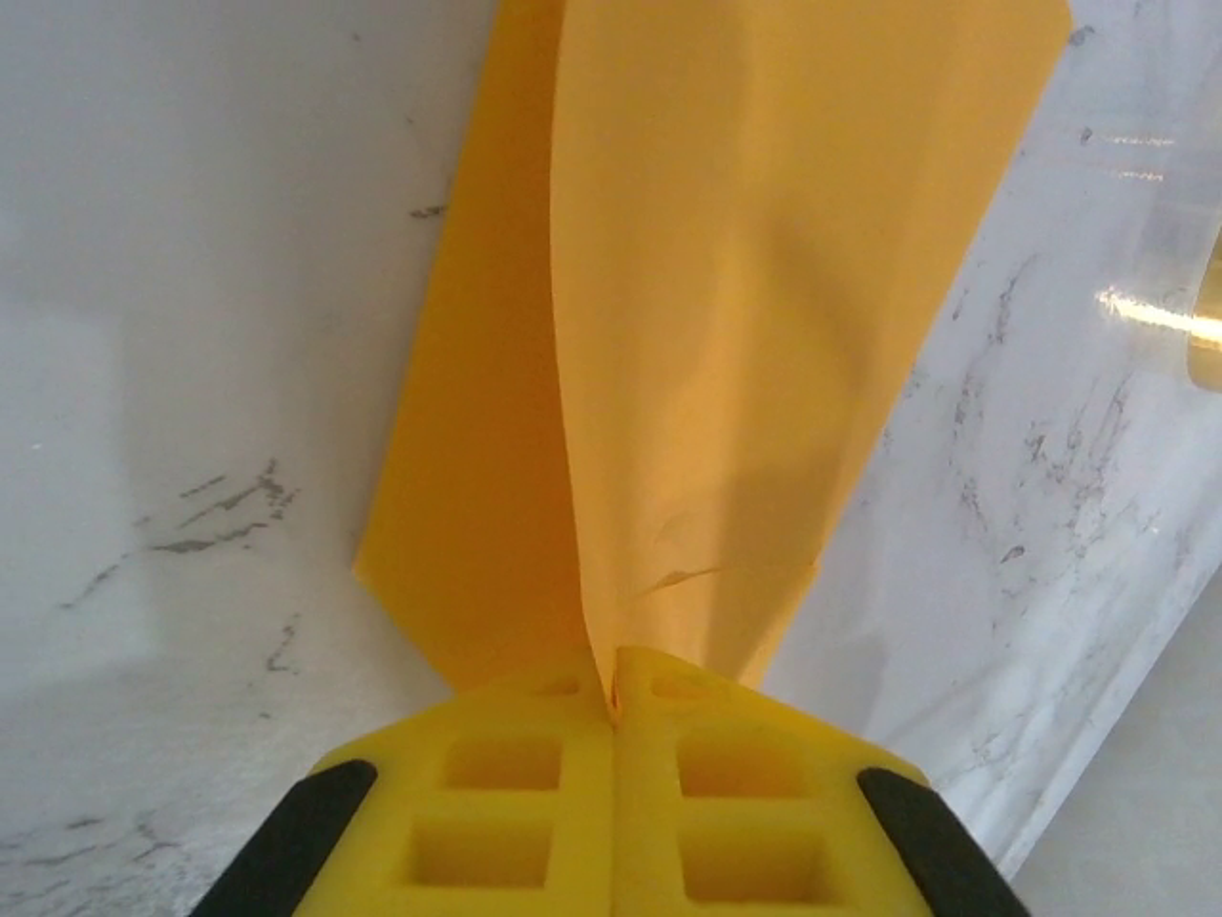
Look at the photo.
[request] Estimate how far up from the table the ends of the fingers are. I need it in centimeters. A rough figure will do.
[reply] The tips are 2 centimeters up.
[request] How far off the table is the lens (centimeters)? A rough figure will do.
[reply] It's 7 centimeters up.
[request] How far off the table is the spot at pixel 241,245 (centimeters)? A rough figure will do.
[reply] Its height is 0 centimeters.
